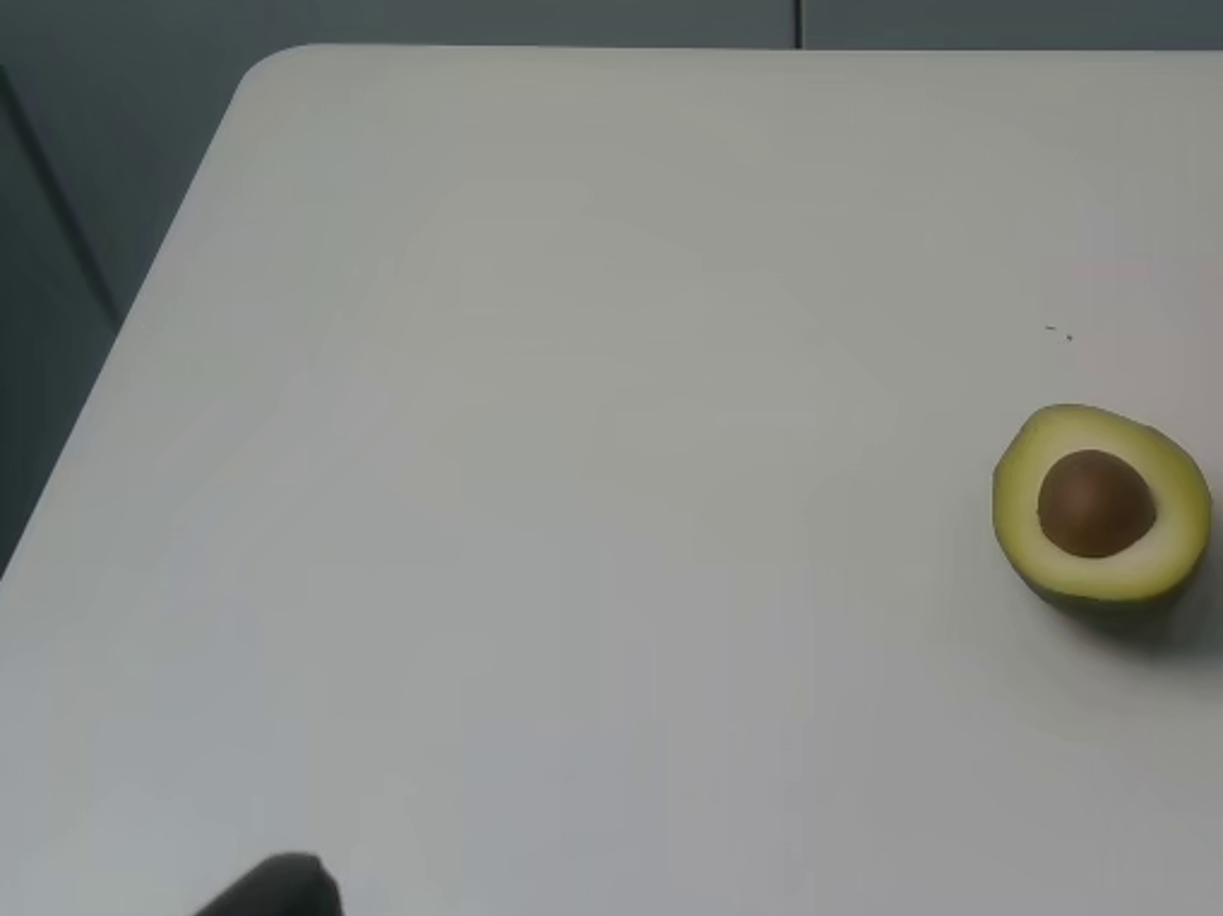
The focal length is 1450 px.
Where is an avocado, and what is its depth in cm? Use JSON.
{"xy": [1104, 503], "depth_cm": 41.0}
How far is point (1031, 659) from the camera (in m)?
0.437
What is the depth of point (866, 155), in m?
0.593
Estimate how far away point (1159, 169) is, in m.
0.588
